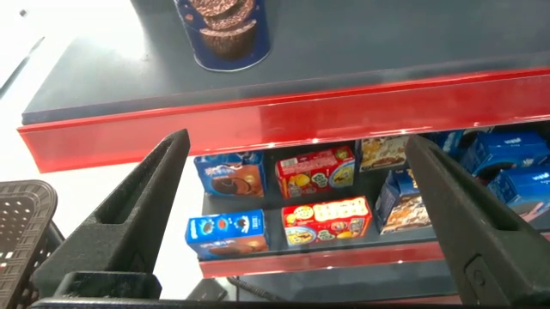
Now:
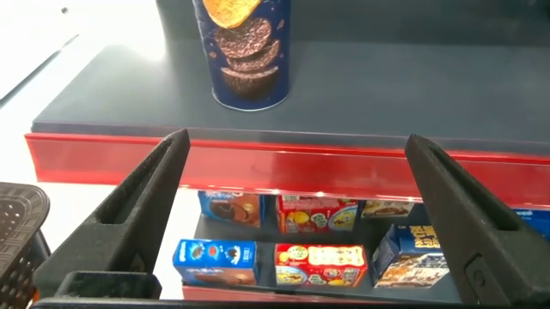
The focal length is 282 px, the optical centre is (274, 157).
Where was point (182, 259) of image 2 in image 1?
[194, 236]
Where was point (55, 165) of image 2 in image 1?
[53, 154]
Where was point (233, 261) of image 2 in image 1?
[243, 230]
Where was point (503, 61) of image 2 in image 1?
out of view
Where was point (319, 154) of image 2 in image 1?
[309, 100]
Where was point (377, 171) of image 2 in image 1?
[369, 108]
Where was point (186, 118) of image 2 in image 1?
[173, 88]
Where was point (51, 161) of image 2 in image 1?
[48, 151]
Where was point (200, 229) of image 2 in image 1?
[206, 206]
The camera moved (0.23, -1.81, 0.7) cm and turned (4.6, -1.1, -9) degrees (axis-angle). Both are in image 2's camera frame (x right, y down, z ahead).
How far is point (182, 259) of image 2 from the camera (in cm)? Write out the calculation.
Same point in image 1: (194, 236)
Lens distortion: small
Corrected for the turn = (194, 236) rotated by (-4.6, 1.1, 9) degrees = (185, 247)
Shift in y = 247 - 259 = -12 px
Pixels from centre = 247 - 157 = 90 px
Depth = (focal length * move down - pixels from centre * move ahead) / shift = (282 * (-1.81) - 90 * 0.7) / (-12) = (-510.42 - 63) / (-12) = -573.42 / (-12) = 47.8 cm
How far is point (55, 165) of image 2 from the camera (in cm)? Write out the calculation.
Same point in image 1: (53, 154)
Lens distortion: small
Corrected for the turn = (53, 154) rotated by (-4.6, 1.1, 9) degrees = (63, 143)
Shift in y = 143 - 165 = -22 px
Pixels from centre = 143 - 157 = -14 px
Depth = (focal length * move down - pixels from centre * move ahead) / shift = (282 * (-1.81) - (-14) * 0.7) / (-22) = (-510.42 - (-9.8)) / (-22) = -500.62 / (-22) = 22.8 cm
